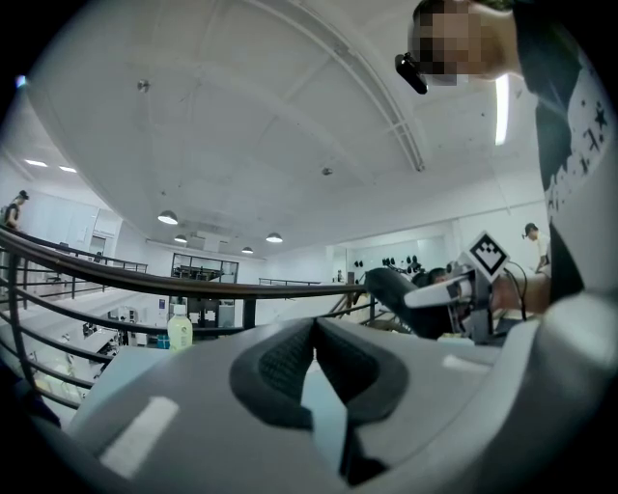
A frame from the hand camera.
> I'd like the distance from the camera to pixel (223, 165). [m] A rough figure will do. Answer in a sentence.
The camera sees pixel (223, 165) at a depth of 3.02 m.
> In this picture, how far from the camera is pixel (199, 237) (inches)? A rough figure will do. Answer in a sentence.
Along the camera's viewing axis, pixel (199, 237) is 207 in out.
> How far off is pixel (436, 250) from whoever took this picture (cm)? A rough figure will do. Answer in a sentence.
The depth of pixel (436, 250) is 368 cm.
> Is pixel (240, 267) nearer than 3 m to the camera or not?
no
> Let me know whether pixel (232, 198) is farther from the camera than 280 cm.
yes
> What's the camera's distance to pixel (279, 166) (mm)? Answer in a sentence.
The camera is separated from pixel (279, 166) by 3225 mm.
